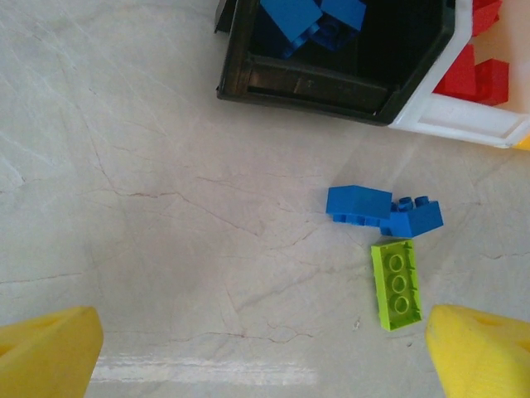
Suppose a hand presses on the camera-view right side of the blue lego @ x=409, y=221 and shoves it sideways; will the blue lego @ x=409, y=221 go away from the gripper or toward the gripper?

Toward the gripper.

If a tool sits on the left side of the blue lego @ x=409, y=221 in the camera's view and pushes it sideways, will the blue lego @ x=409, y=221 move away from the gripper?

Yes.

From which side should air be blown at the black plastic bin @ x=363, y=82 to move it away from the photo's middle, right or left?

Left.

